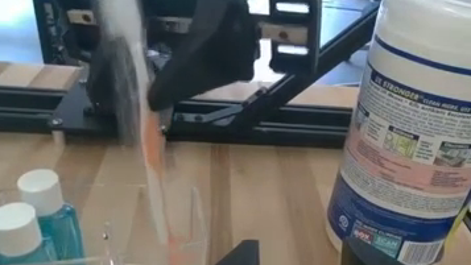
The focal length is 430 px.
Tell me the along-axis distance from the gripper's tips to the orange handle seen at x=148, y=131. It's 4.9 in.
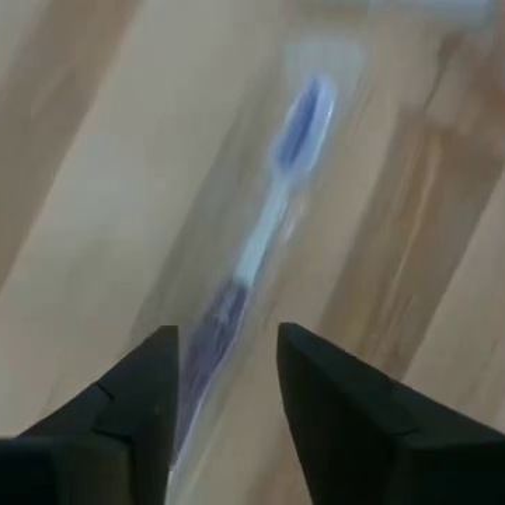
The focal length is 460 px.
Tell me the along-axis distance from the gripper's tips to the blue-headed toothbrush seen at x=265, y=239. It's 1.8 in.
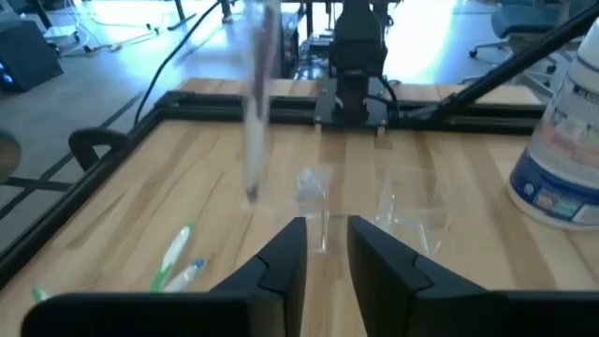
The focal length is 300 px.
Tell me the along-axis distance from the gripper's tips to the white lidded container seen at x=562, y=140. It's 7.9 in.
